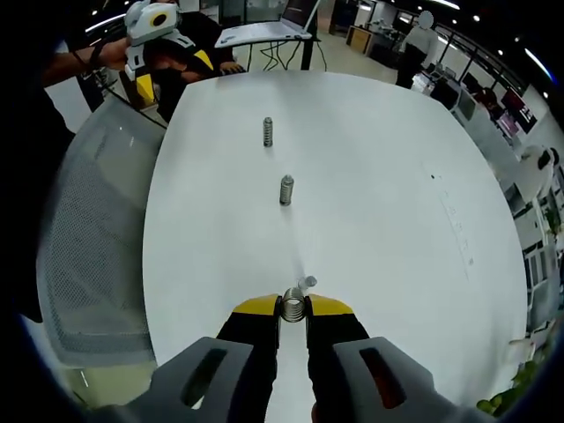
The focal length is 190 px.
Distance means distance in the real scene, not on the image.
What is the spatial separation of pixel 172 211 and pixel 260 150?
0.589 ft

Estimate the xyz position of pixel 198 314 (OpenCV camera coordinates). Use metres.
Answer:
(-0.115, 0.125, 0.193)

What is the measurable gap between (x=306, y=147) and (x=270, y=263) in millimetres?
212

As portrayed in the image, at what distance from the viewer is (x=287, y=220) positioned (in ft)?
0.847

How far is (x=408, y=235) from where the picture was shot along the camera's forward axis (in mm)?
264

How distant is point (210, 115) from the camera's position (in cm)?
34.9

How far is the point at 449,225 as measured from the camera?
0.928ft

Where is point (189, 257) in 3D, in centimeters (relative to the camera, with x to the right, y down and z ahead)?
(-13.6, 5.7, 22.3)

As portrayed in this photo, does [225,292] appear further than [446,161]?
No

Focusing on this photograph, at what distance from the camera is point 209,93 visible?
0.396 meters

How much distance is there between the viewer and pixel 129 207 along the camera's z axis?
0.247 m

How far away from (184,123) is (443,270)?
606mm

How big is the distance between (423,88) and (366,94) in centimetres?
446.4

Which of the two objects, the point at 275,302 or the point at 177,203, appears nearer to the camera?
the point at 275,302

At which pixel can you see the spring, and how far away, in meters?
(293, 307), 0.110 meters

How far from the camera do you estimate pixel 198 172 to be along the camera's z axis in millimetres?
281

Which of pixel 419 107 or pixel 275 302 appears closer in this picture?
pixel 275 302

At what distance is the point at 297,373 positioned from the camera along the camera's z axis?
0.563ft
